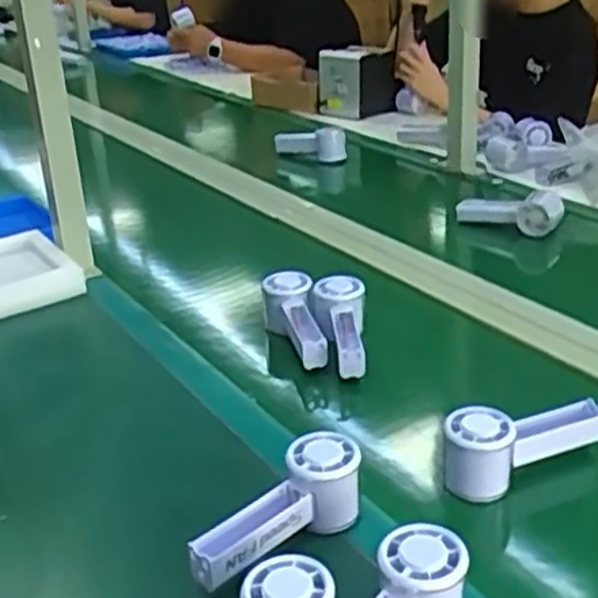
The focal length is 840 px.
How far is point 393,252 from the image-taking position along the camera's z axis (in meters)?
1.242

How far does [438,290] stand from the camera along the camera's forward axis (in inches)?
47.87

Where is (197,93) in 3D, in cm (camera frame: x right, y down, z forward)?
(-29.8, -60.6, 245.9)

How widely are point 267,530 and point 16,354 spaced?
503 millimetres

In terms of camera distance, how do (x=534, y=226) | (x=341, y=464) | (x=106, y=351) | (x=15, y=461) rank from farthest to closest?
(x=534, y=226) > (x=106, y=351) > (x=15, y=461) > (x=341, y=464)

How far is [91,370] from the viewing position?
3.141 feet

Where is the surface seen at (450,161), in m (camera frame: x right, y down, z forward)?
(0.290, -0.264, 1.595)

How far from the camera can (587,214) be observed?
4.482 ft

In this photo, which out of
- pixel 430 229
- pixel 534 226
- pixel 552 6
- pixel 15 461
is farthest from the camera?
pixel 430 229

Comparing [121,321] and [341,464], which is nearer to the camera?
[341,464]

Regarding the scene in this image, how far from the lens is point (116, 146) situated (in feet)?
7.223

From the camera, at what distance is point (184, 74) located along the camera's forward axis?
8.587ft

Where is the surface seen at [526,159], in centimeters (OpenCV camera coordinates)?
(42.7, -26.1, 155.7)

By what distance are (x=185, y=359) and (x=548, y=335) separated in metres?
0.446

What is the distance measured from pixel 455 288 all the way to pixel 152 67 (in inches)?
72.59

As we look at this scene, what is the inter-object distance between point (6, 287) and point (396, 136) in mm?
1020

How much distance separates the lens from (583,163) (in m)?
1.472

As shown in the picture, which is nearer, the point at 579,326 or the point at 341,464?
the point at 341,464

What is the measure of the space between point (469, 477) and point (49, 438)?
1.433 feet

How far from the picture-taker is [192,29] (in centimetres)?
246.0

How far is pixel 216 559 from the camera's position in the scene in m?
0.601

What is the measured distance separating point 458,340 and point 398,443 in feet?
0.807

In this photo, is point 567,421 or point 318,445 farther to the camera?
point 567,421
